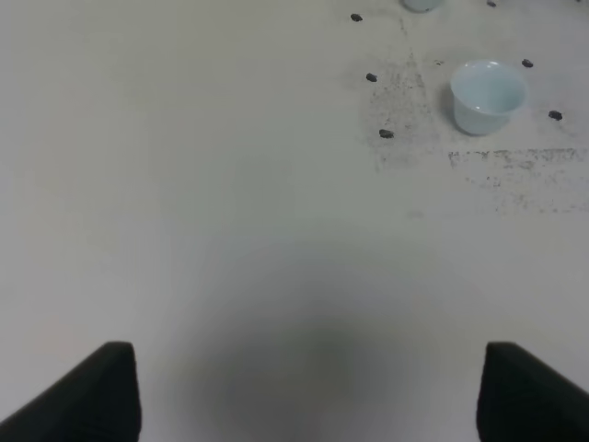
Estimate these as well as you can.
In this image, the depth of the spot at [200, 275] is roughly 36.6 cm.
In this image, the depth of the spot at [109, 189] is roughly 40.0 cm.
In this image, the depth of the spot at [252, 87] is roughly 46.2 cm.
